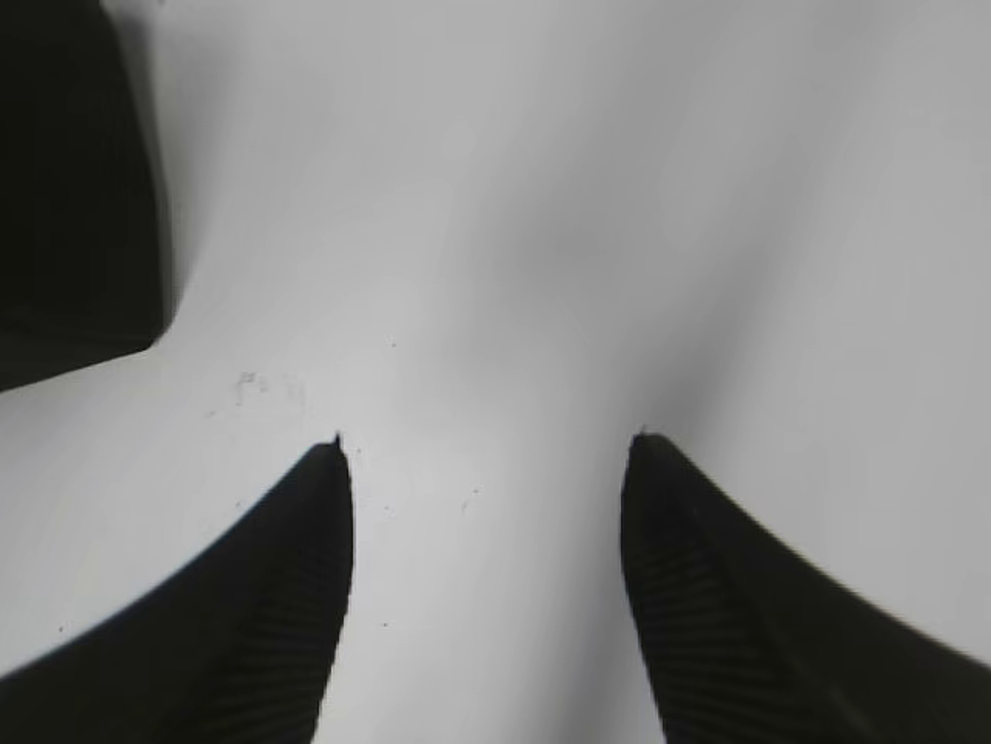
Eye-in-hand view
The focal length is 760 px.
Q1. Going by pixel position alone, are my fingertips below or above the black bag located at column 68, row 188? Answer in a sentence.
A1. The fingertips appear below the black bag located at column 68, row 188 in the photo.

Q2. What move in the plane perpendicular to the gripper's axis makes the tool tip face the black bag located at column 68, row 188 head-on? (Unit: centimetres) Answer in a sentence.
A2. Aiming the tool tip at the black bag located at column 68, row 188 without moving forward requires 15.2 cm to the left and 0.9 cm up.

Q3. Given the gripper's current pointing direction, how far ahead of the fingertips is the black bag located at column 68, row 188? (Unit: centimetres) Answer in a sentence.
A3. The approach-axis offset between the TCP and the black bag located at column 68, row 188 is 18.5 cm.

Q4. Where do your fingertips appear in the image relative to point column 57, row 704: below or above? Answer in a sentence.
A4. In the image, the fingertips are above point column 57, row 704.

